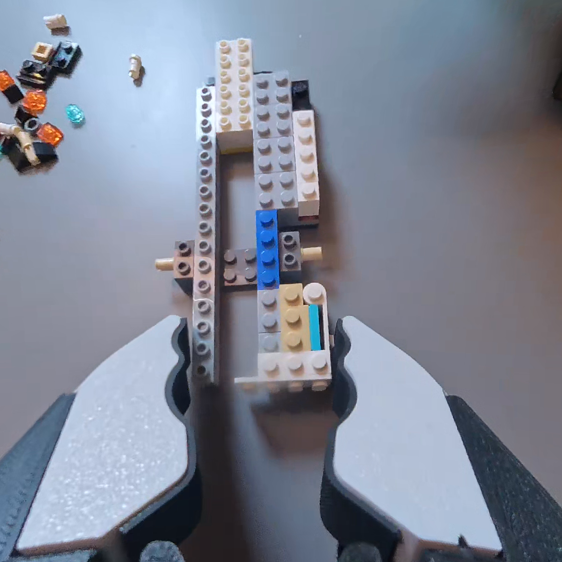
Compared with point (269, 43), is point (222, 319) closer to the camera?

Yes

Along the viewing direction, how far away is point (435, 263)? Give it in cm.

About 15.8 centimeters

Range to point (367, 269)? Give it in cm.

About 15.8 centimeters

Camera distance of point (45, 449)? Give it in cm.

About 7.0 centimeters

